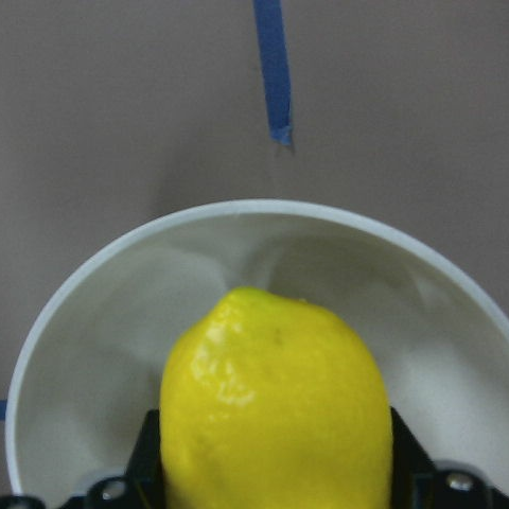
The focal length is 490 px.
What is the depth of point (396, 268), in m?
0.163
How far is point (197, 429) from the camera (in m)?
0.116
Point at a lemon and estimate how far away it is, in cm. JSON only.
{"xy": [277, 418], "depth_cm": 11.5}
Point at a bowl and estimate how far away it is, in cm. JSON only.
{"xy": [462, 382], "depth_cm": 16.0}
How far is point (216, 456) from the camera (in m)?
0.114
